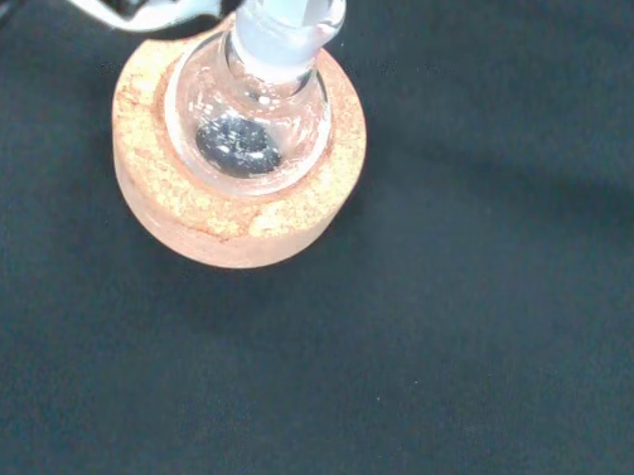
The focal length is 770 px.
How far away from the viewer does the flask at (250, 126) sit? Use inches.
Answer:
8.9 inches, roughly.
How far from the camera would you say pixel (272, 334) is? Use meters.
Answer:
It's 0.251 meters away.
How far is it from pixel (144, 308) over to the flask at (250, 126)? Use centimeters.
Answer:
I get 6.7 centimeters.
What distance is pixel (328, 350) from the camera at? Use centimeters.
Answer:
The camera is 25.4 centimeters from pixel (328, 350).
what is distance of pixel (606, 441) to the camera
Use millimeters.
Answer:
Pixel (606, 441) sits about 268 millimeters away.
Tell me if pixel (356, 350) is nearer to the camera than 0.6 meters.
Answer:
yes
